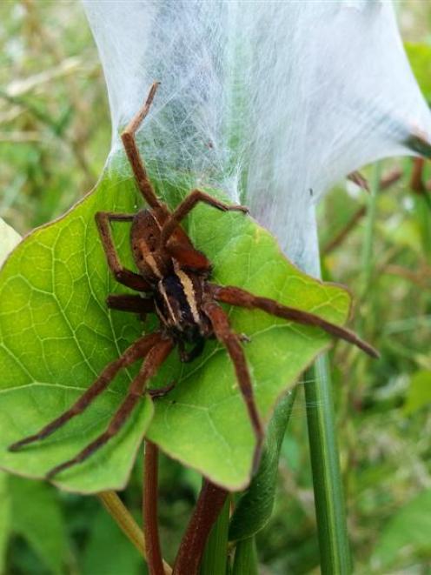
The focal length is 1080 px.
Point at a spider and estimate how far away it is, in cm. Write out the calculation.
Position in the image: (172, 304)
Opposite edges: (155, 85), (165, 391)
Apparent size = √((165 − 155)² + (391 − 85)²) = 306 px
Actual size ≈ 4.1 cm
Distance from the camera = focal length × actual size ÷ apparent size = 1080 × 4.1 ÷ 306 = 14.5 cm
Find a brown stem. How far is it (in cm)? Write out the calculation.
Position in the image: (151, 511)
Opposite edges: (149, 442), (155, 574)
Apparent size = √((155 − 149)² + (574 − 442)²) = 132 px
Actual size ≈ 1.6 cm
Distance from the camera = focal length × actual size ÷ apparent size = 1080 × 1.6 ÷ 132 = 13.1 cm
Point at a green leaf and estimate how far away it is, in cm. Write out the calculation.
Position in the image: (262, 479)
Opposite edges: (243, 538), (292, 391)
Apparent size = √((292 − 243)² + (538 − 391)²) = 155 px
Actual size ≈ 1.9 cm
Distance from the camera = focal length × actual size ÷ apparent size = 1080 × 1.9 ÷ 155 = 13.2 cm
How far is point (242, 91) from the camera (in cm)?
15.6
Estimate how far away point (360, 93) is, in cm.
17.6
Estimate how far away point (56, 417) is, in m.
0.131
